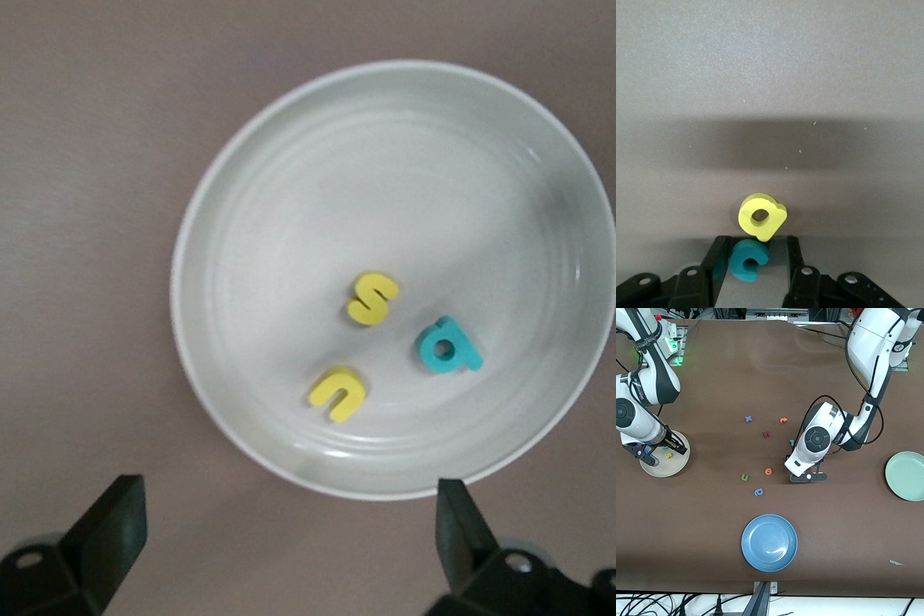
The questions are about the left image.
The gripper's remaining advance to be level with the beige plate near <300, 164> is sixty-nine millimetres.
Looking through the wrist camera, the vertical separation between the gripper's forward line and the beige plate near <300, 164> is one hundred fifteen millimetres up.
